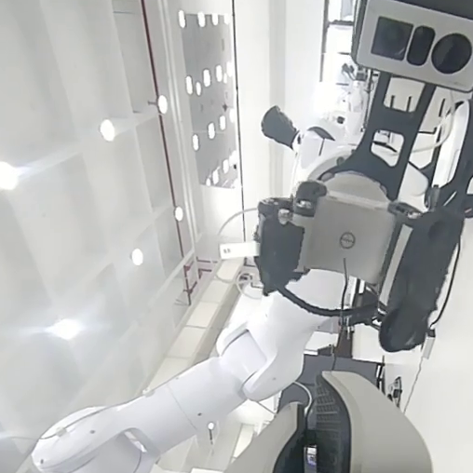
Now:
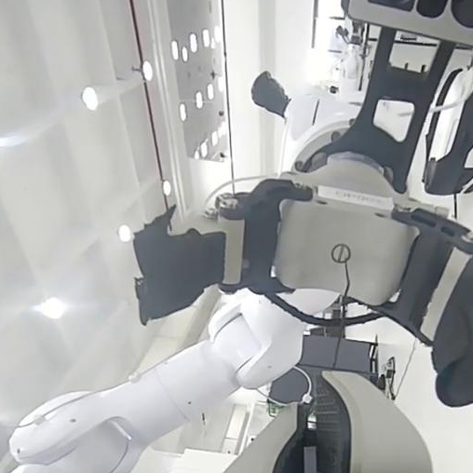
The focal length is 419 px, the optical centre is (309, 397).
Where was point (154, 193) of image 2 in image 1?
[166, 218]
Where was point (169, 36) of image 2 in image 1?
[184, 72]
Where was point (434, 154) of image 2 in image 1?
[437, 180]
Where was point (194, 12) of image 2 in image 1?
[208, 50]
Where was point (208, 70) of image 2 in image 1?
[220, 103]
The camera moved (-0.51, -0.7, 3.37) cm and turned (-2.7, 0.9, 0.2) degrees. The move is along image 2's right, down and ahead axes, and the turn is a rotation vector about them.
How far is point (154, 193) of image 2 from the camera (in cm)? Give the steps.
Same point in image 1: (166, 218)
Lens distortion: small
Without the rotation = (166, 218) rotated by (2.7, -0.9, -0.2) degrees = (155, 194)
Shift in x = 155 - 154 = 1 px, too small to triangulate
Depth by eye ≈ 674.8 cm
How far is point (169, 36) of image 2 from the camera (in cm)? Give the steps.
Same point in image 1: (184, 72)
Lens distortion: small
Without the rotation = (184, 72) rotated by (2.7, -0.9, -0.2) degrees = (171, 38)
Shift in x = 171 - 169 = 2 px, too small to triangulate
Depth by eye ≈ 599.0 cm
